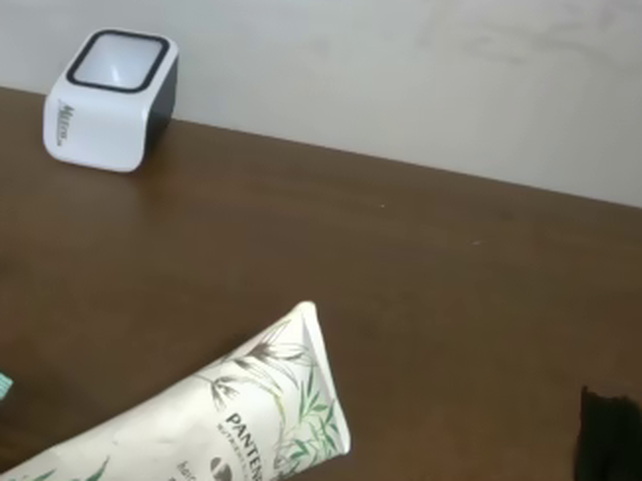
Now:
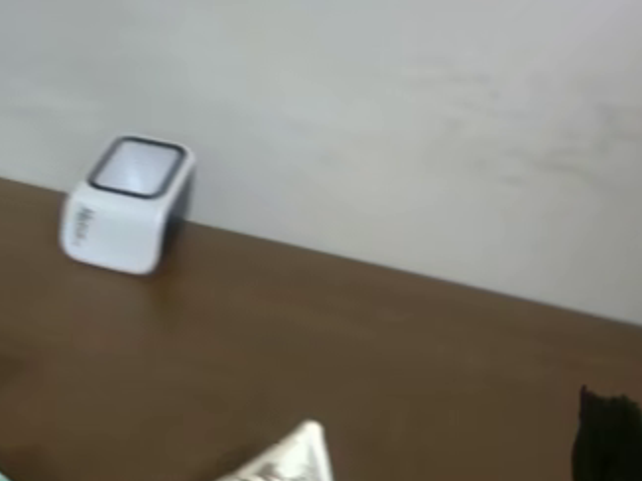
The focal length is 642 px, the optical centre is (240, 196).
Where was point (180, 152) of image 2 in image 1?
[162, 44]
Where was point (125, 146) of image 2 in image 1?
[104, 40]
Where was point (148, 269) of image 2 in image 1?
[135, 166]
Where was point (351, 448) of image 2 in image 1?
[346, 332]
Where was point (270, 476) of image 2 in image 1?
[264, 355]
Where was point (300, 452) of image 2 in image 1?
[293, 331]
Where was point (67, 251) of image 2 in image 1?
[50, 151]
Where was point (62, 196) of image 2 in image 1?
[42, 97]
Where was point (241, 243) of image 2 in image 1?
[230, 139]
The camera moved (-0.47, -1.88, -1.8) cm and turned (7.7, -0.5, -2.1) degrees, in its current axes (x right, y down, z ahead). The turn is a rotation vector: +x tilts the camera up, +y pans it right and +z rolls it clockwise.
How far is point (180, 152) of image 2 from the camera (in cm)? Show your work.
Same point in image 1: (162, 44)
Lens distortion: small
Corrected for the turn = (162, 44) rotated by (-7.7, 0.5, 2.1) degrees = (173, 130)
Disparity in y = 130 - 152 = -22 px
Pixels from centre = 130 - 196 = -66 px
Depth = (focal length × move down - pixels from centre × move ahead) / disparity = (642 × (-1.88) - (-66) × (-1.8)) / (-22) = (-1206.96 - 118.8) / (-22) = -1325.76 / (-22) = 60.3 cm
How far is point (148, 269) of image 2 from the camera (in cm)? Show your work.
Same point in image 1: (135, 166)
Lens distortion: small
Corrected for the turn = (135, 166) rotated by (-7.7, 0.5, 2.1) degrees = (140, 249)
Disparity in y = 249 - 269 = -20 px
Pixels from centre = 249 - 196 = 53 px
Depth = (focal length × move down - pixels from centre × move ahead) / disparity = (642 × (-1.88) - 53 × (-1.8)) / (-20) = (-1206.96 - (-95.4)) / (-20) = -1111.56 / (-20) = 55.6 cm
